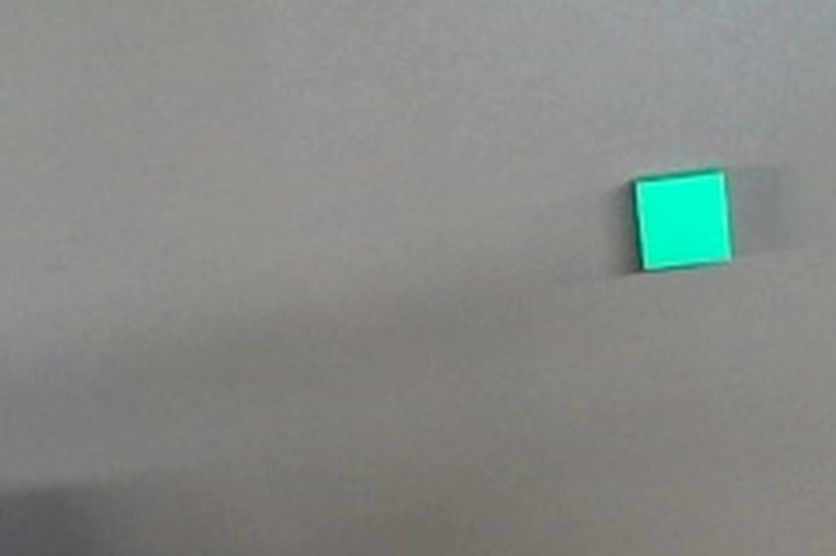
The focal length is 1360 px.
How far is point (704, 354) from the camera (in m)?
0.581
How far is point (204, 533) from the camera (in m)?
0.619
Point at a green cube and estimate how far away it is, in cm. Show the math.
Location: (676, 204)
Edges: (638, 225), (729, 216)
Size in pixels = sqrt((729 - 638)^2 + (225 - 216)^2) = 91 px
Real size ≈ 3.6 cm
Depth = focal length * real size / size in pixels = 1360 * 3.6 / 91 = 53.8 cm
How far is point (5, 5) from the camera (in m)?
0.559
